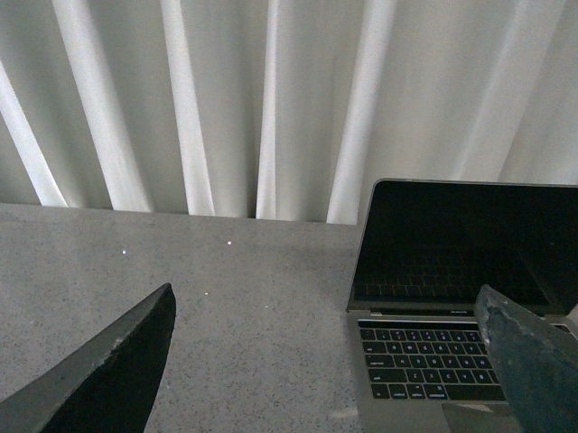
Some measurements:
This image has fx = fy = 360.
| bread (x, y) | bread not visible |
| laptop (x, y) | x=433, y=362 |
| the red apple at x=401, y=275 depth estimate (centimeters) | no red apple in view |
